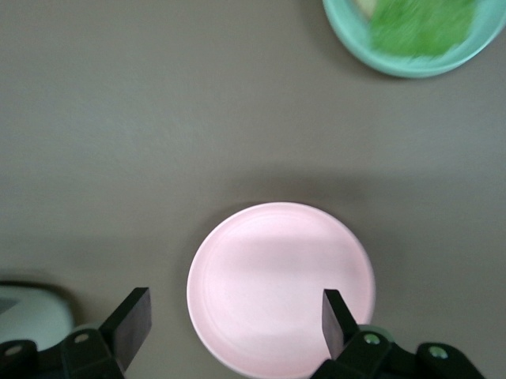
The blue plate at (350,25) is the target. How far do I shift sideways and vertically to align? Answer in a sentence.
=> I'd say 10.8 centimetres to the right and 22.1 centimetres up.
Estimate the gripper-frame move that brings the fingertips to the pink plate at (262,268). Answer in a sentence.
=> In the gripper frame, the offset from the fingertips to the pink plate at (262,268) is 1.8 centimetres to the right, 3.9 centimetres down and 17.8 centimetres forward.
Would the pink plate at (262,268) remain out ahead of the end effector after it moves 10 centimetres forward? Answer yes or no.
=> yes
